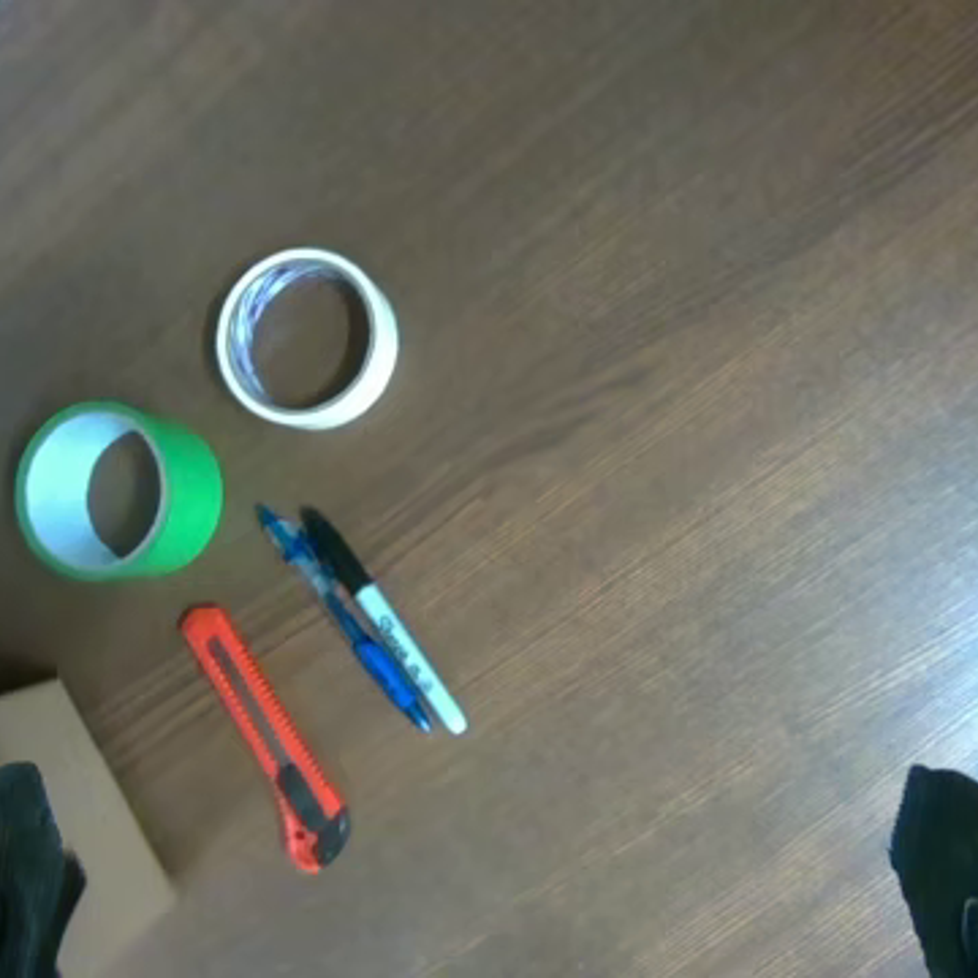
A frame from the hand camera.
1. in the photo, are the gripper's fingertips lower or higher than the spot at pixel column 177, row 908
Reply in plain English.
The gripper's fingertips are higher in the photo.
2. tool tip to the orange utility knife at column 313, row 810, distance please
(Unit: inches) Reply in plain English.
The gap between the jaw tips and the orange utility knife at column 313, row 810 is about 15.2 in.
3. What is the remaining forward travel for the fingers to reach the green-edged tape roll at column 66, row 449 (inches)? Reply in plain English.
Measured along the approach axis, the fingertips are short of the green-edged tape roll at column 66, row 449 by 14.1 in.
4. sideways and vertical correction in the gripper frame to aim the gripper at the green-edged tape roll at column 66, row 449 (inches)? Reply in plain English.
The in-plane displacement from the gripper axis to the green-edged tape roll at column 66, row 449 amounts to 8.8 in to the left and 4.1 in down.
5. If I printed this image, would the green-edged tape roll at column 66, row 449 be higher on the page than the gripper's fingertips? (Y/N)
Y.
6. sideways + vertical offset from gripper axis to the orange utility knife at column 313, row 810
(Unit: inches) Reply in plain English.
The alignment correction needed for the orange utility knife at column 313, row 810 in the gripper's own frame is 3.5 in to the left and 10.4 in down.
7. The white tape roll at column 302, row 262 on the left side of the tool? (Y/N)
Y
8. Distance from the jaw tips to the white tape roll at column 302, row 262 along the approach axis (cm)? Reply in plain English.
The remaining forward travel before the fingers are even with the white tape roll at column 302, row 262 is 39.3 cm.
